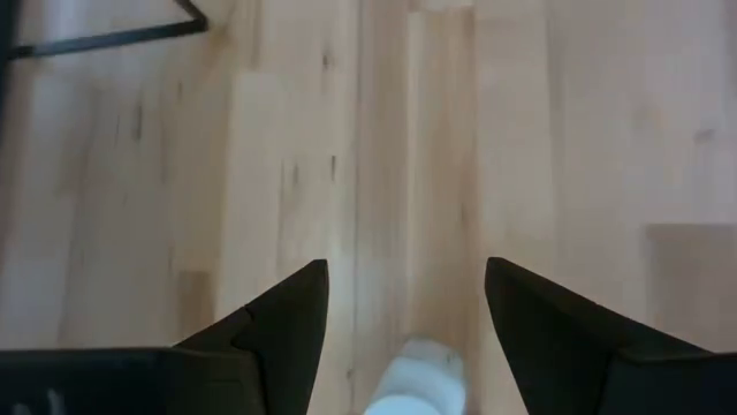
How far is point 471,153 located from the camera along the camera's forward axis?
0.238 meters

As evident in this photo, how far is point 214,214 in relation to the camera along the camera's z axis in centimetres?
26.9

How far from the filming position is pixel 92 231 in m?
0.290

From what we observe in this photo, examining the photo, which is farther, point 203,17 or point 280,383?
point 203,17

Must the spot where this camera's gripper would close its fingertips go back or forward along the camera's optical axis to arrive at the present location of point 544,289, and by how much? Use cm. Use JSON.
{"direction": "back", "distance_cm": 2.8}

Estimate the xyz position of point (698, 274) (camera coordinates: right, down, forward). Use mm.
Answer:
(178, 35, 201)

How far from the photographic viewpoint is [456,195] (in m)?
0.236

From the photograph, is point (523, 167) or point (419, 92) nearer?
point (523, 167)

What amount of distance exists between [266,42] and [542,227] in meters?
0.238

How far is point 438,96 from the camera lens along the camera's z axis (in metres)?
0.248

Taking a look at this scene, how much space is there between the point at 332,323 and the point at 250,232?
0.085 metres

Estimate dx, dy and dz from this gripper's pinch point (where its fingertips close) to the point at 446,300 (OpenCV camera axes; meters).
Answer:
(0.035, 0.035, 0.118)

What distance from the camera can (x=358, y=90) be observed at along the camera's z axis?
26.1 centimetres

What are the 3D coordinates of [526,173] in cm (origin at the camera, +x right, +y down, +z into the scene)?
(9.5, -2.3, 22.9)

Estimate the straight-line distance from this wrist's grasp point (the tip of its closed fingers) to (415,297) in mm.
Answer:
128

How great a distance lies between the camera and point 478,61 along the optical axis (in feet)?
0.808

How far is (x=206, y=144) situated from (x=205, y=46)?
0.083 metres

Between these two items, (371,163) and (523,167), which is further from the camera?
(371,163)

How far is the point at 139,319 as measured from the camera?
0.883 ft

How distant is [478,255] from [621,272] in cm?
7.9

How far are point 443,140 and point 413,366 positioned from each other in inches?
5.54

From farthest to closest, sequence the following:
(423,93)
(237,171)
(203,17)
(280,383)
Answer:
(203,17), (237,171), (423,93), (280,383)

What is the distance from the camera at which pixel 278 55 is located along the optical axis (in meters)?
0.279

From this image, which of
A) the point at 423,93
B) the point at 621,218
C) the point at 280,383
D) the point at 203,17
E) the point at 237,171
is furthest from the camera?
the point at 203,17

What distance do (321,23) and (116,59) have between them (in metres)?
0.183

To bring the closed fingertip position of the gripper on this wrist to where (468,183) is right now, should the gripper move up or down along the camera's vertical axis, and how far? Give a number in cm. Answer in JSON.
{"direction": "up", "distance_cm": 3.6}

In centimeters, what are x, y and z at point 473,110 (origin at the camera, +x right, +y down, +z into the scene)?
(6.6, -6.6, 24.2)
